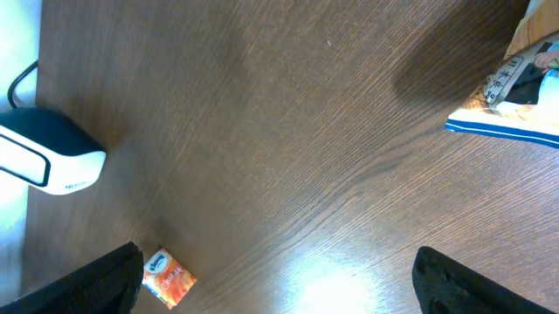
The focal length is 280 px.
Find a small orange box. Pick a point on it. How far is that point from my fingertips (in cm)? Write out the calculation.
Where the fingertips would meet: pixel (276, 260), depth: about 9.5 cm
Small orange box: pixel (169, 280), depth: about 43.0 cm
Ahead = object depth - fingertip depth = 43.0 - 9.5 = 33.5 cm
Right of the fingertips: about -16.3 cm
Down from the fingertips: about 15.5 cm
Straight-line distance = sqrt(ahead^2 + right^2 + down^2) = sqrt(33.5^2 + (-16.3)^2 + 15.5^2) = 40.4 cm
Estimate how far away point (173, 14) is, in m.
0.278
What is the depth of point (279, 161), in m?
0.300
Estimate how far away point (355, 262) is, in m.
0.316
